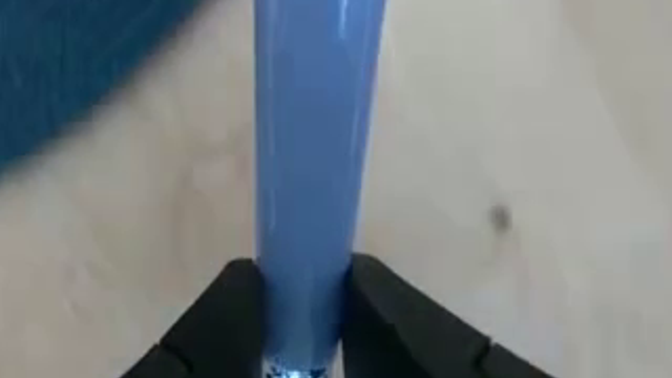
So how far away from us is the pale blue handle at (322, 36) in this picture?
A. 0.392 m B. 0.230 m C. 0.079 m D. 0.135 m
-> C
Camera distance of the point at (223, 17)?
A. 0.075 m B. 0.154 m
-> B
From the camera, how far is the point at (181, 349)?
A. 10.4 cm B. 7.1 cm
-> B
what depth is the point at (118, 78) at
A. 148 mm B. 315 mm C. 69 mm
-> A
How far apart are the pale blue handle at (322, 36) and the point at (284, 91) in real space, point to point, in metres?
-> 0.008 m
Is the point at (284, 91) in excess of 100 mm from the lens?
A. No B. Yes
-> A
